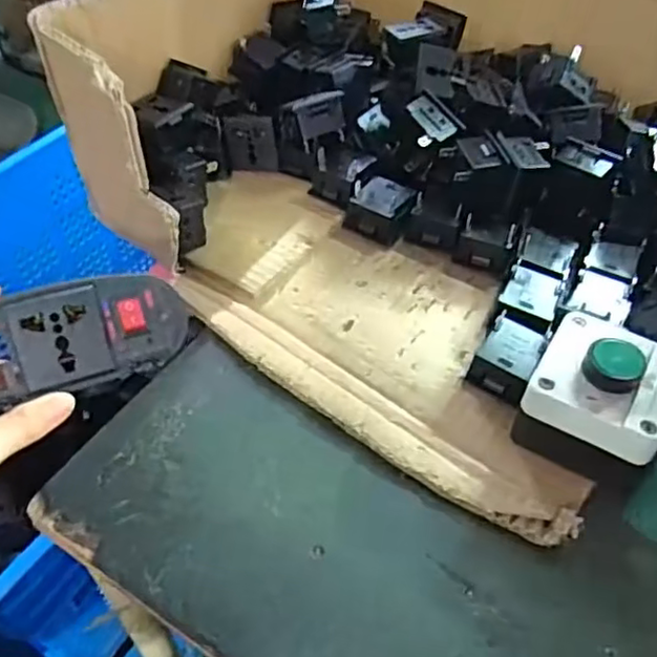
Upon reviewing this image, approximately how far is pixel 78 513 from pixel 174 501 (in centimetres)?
4.8

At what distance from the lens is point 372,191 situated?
467mm

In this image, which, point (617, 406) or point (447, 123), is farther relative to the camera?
point (447, 123)

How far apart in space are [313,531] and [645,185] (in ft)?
1.011

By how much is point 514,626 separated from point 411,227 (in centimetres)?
26.3

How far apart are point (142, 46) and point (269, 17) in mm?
131

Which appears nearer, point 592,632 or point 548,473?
point 592,632

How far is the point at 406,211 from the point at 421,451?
0.580 ft

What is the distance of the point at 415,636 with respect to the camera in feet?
1.020

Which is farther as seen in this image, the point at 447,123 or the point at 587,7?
the point at 587,7

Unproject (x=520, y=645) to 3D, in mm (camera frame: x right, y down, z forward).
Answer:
(89, 148, 309)

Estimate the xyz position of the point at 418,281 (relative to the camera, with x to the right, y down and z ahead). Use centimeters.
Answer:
(6.1, -3.2, 44.9)

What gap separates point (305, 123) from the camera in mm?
469

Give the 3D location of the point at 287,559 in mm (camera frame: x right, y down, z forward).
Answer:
(-21, 115, 331)

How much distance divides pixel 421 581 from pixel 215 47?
0.410 metres

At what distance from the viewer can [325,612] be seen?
0.315 metres

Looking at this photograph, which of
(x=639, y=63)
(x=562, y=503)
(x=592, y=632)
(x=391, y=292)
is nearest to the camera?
(x=592, y=632)

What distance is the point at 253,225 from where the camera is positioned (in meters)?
0.477

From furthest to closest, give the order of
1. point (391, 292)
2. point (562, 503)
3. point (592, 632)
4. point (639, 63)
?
point (639, 63) > point (391, 292) > point (562, 503) > point (592, 632)

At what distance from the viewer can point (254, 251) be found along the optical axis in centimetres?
46.2

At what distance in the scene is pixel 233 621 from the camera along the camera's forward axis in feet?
1.009

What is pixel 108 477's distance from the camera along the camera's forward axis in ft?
1.153

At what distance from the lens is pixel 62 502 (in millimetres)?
341
